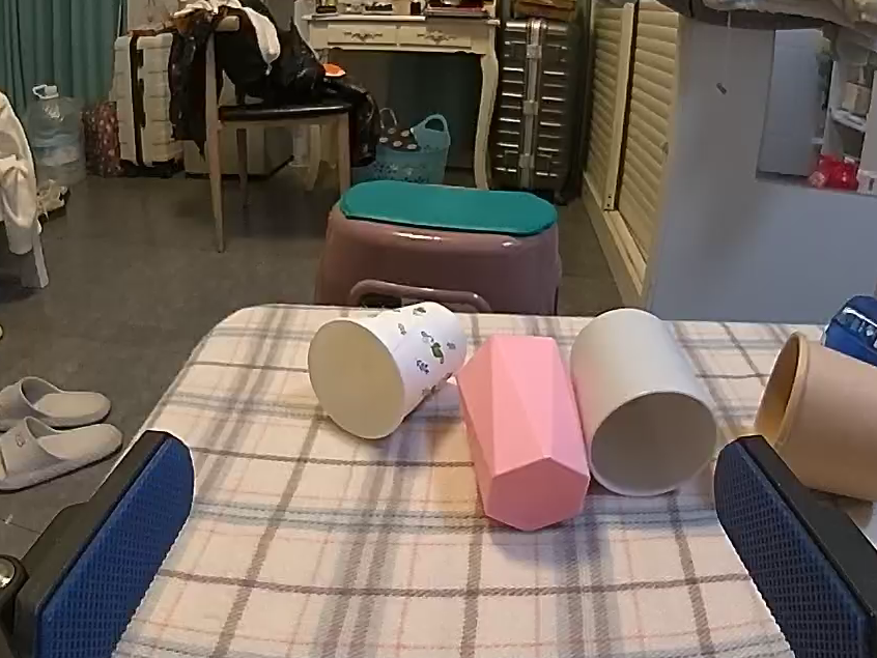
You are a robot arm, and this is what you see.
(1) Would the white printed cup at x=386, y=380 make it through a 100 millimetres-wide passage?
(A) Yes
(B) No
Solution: (A) Yes
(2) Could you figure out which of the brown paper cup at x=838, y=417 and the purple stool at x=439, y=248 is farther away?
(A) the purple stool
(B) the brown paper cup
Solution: (A) the purple stool
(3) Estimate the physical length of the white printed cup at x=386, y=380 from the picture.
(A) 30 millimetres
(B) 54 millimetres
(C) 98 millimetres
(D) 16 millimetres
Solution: (C) 98 millimetres
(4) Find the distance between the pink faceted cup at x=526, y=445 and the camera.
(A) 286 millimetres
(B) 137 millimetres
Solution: (A) 286 millimetres
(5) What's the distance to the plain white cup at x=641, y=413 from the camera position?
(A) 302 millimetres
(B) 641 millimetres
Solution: (A) 302 millimetres
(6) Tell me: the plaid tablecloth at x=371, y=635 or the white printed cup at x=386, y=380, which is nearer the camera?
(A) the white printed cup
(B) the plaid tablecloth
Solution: (B) the plaid tablecloth
